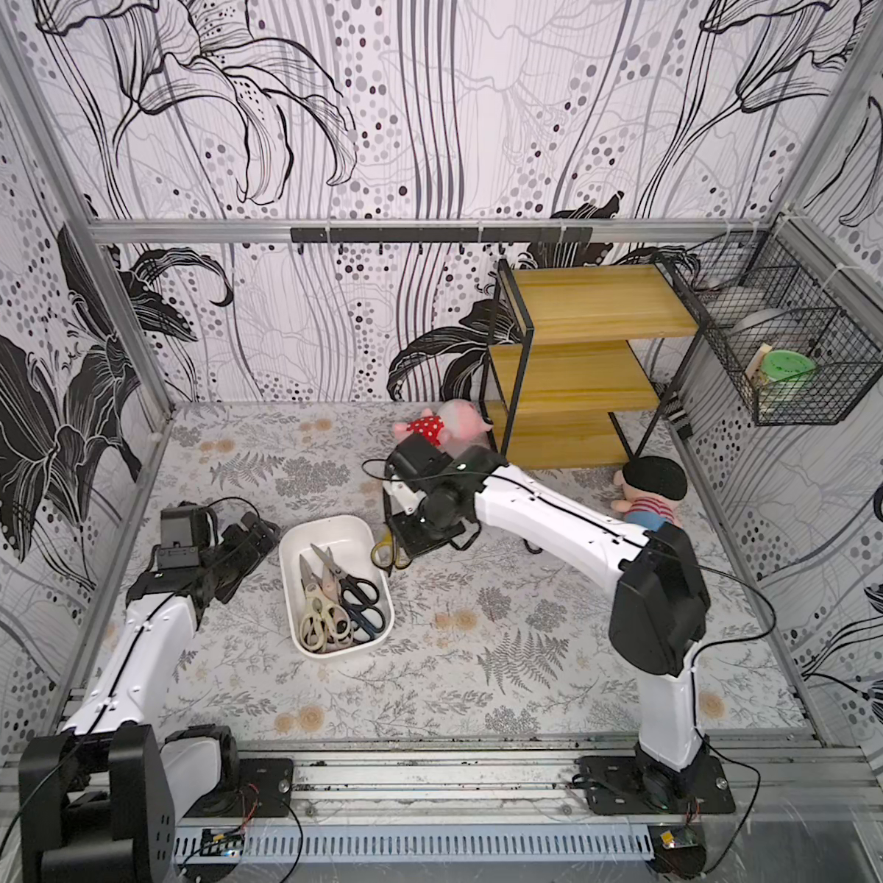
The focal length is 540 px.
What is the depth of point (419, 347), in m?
1.161
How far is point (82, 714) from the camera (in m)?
0.442
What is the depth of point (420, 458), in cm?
69.8
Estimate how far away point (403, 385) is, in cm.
124.4
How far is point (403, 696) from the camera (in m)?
0.835
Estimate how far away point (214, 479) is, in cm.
110.8
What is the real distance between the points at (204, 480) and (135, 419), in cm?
22.1
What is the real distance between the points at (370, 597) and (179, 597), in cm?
40.7
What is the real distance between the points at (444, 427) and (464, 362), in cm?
17.9
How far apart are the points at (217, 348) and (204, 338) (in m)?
0.032
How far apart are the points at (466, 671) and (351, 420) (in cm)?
59.1
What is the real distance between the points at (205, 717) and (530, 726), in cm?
49.3
